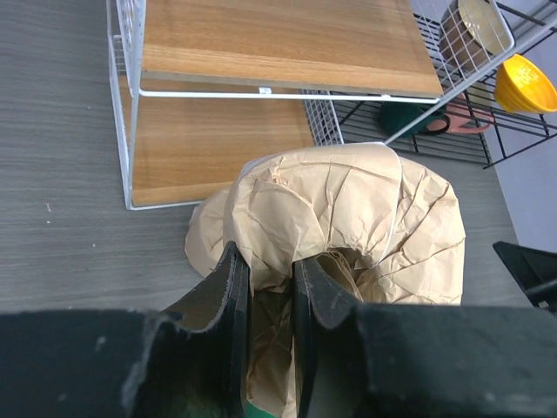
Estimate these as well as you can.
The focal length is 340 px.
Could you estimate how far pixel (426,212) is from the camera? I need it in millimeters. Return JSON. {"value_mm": 127}
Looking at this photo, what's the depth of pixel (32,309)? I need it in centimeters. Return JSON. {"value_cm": 35.9}
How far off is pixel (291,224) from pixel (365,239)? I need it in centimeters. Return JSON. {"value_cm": 2.8}
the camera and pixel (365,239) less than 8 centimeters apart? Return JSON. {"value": false}
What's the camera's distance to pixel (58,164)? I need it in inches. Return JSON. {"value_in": 16.2}
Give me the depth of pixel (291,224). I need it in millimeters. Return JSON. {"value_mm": 116}
